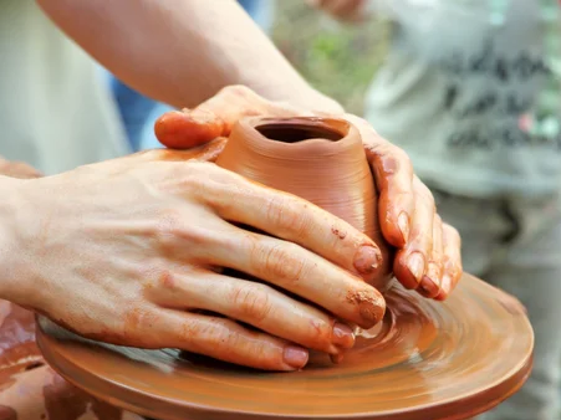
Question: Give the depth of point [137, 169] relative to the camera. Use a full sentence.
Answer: Relative to the camera, point [137, 169] sits at a depth of 66.8 cm.

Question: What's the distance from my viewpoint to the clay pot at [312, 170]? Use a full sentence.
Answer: Along the camera's viewing axis, the clay pot at [312, 170] is 69.0 cm out.

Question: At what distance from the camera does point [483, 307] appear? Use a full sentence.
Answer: Looking through the camera, point [483, 307] is about 72.5 cm away.

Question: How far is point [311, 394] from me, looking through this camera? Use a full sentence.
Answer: The camera depth at point [311, 394] is 61.6 cm.

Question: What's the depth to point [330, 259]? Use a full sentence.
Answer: Looking through the camera, point [330, 259] is about 63.9 cm away.

